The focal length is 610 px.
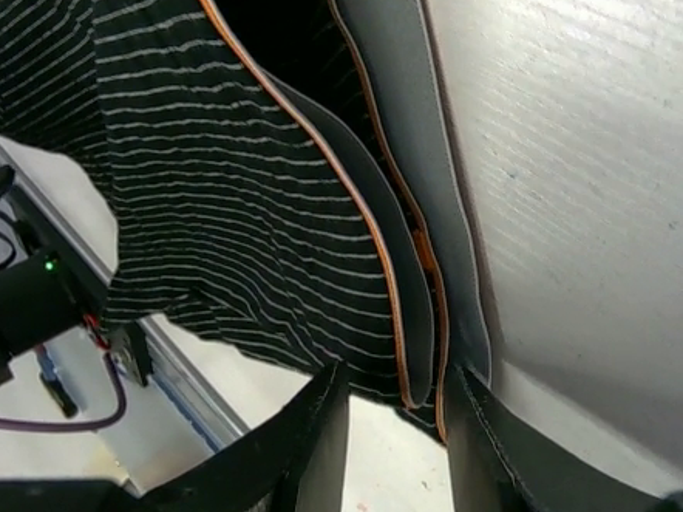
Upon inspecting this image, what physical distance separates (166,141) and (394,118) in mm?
78

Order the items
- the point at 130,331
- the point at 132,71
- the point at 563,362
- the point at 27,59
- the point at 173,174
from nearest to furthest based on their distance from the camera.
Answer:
the point at 563,362 < the point at 132,71 < the point at 173,174 < the point at 27,59 < the point at 130,331

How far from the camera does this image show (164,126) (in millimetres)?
177

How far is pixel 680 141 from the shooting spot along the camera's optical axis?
92 millimetres

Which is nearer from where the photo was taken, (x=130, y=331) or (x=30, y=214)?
(x=130, y=331)

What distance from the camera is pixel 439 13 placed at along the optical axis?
4.63 inches

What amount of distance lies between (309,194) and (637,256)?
72 millimetres

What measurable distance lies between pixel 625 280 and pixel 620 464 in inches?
2.02

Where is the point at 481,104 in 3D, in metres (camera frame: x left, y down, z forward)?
(-0.028, -0.030, 0.120)

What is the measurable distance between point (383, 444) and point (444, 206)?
123 mm

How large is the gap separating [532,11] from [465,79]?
0.021 meters

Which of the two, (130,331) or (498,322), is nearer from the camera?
(498,322)

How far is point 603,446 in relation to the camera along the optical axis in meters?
0.138

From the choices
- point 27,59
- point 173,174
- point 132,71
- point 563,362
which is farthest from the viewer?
point 27,59

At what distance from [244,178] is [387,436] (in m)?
0.115

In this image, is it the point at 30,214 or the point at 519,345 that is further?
the point at 30,214

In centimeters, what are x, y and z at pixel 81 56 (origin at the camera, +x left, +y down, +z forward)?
(9.8, -7.5, 23.8)

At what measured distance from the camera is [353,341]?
15.4cm

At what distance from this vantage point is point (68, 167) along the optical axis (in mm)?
388

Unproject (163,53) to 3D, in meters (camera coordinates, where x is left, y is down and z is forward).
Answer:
(0.042, -0.048, 0.149)

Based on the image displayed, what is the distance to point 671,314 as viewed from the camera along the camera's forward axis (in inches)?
4.24

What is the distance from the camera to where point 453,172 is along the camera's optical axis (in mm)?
134

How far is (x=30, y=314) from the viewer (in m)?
0.456
